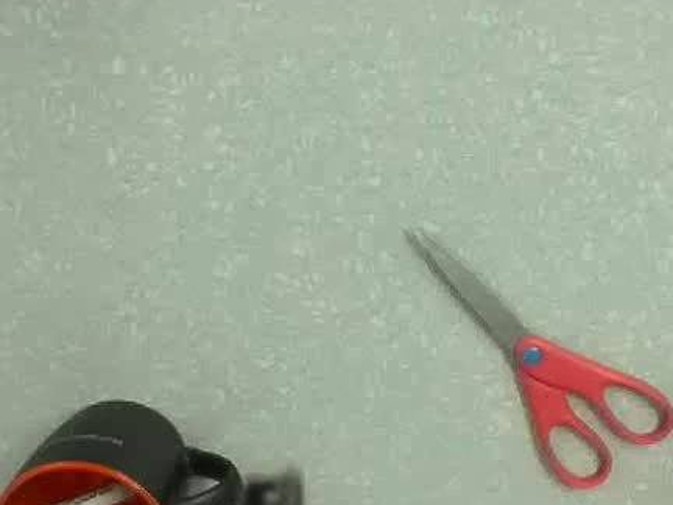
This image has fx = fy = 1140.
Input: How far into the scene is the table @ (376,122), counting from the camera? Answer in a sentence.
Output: The distance from the camera to the table @ (376,122) is 555 mm.
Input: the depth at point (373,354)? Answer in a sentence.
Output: Seen from the camera, point (373,354) lies at a depth of 595 mm.
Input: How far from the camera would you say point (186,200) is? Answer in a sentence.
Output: Point (186,200) is at a depth of 576 mm.
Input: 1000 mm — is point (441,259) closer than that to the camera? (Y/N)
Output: Y.
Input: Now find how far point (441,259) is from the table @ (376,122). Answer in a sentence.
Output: The segment joining the table @ (376,122) and point (441,259) has a length of 76 mm.
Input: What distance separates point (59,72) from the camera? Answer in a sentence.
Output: The depth of point (59,72) is 559 mm.
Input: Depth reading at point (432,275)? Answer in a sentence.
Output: The camera's distance to point (432,275) comes out to 579 mm.
